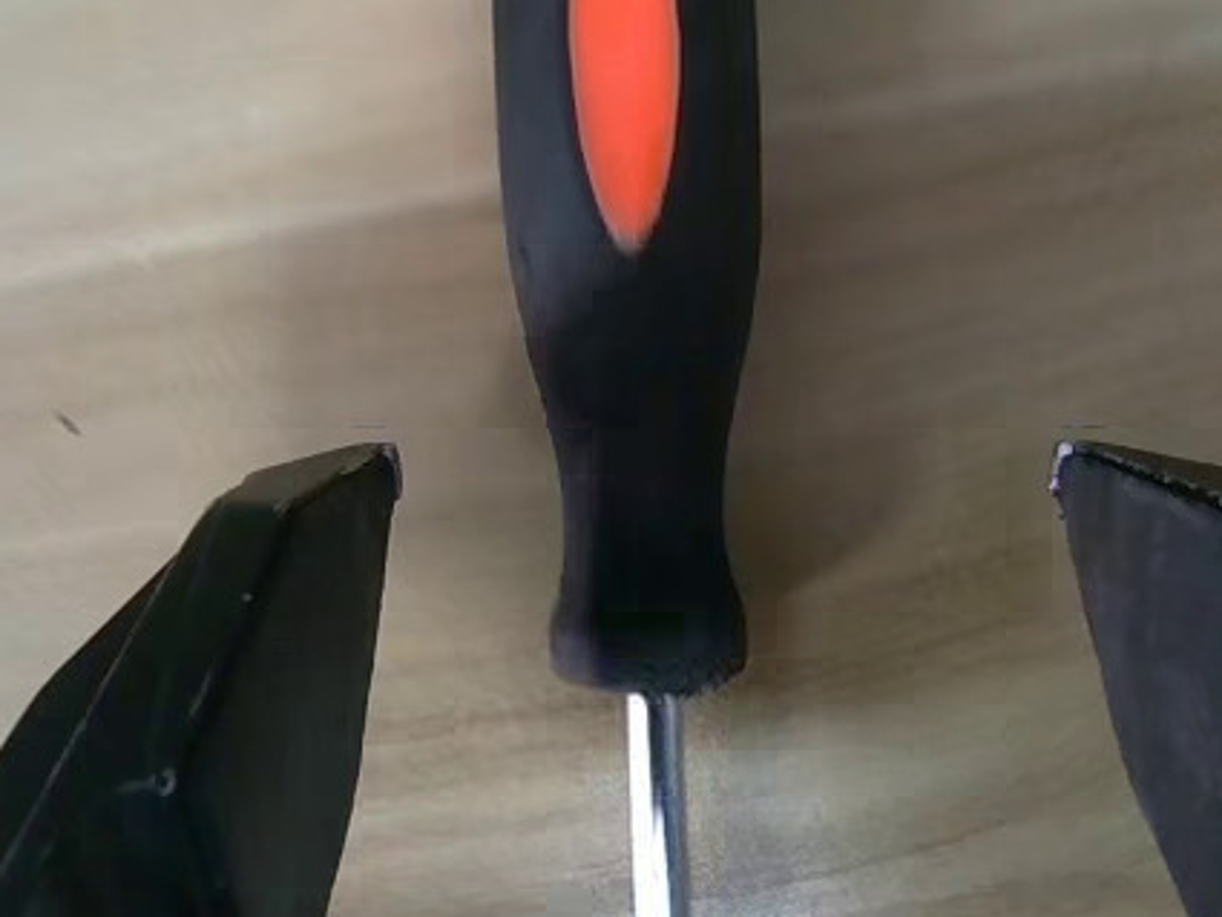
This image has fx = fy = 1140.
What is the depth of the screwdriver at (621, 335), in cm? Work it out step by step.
Real size ≈ 2.1 cm
Edges: (528, 339), (749, 330)
Apparent size = √((749 - 528)² + (339 - 330)²) = 221 px
Depth = focal length · real size / apparent size = 1140 · 2.1 / 221 = 10.8 cm
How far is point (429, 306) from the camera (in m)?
0.133
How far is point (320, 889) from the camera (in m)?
0.079
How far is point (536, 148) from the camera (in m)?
0.106
